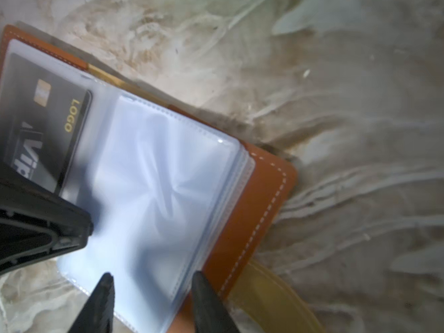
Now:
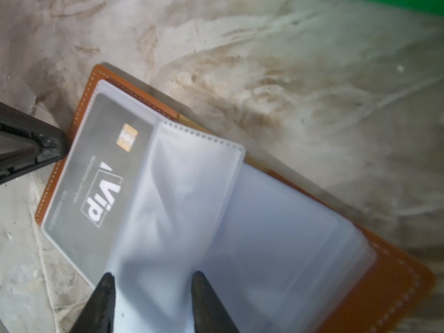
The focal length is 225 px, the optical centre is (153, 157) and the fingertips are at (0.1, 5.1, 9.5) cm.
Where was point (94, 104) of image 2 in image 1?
[9, 66]
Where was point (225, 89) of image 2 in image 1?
[114, 33]
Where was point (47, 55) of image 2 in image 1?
out of view
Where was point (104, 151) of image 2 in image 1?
[23, 111]
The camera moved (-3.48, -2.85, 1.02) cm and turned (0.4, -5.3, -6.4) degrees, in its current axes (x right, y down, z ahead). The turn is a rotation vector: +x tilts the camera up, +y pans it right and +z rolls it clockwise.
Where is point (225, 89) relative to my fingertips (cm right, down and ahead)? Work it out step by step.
In image 1: (114, 33)
Lens distortion: small
Corrected for the turn = (114, 33) rotated by (-0.4, 5.3, 6.4) degrees = (149, 34)
Parallax in x = 149 − 225 = -76 px
Pixels from centre = 149 − 153 = -4 px
Depth = (focal length × move right − pixels from centre × move ahead) / parallax = (225 × (-3.48) − (-4) × 1.02) / (-76) = (-783 − (-4.08)) / (-76) = -778.92 / (-76) = 10.2 cm
Right of the camera ≈ 3.3 cm
Down from the camera ≈ -2.9 cm
From the fingertips = (right, down, depth) − fingertips = (3.3, -2.9, 10.2) − (0.1, 5.1, 9.5) = (3.2, -8.0, 0.7) cm
If I closed now, would that point be between the fingertips? no
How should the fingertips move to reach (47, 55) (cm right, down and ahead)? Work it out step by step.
In image 1: out of view, so can't triangulate
Depth by eye ≈ 14.4 cm
Right of the camera ≈ -6.8 cm
Down from the camera ≈ -6.1 cm
From the fingertips = (right, down, depth) − fingertips = (-6.8, -6.1, 14.4) − (0.1, 5.1, 9.5) = (-6.9, -11.2, 4.9) cm
If I closed now, would that point be between the fingertips? no
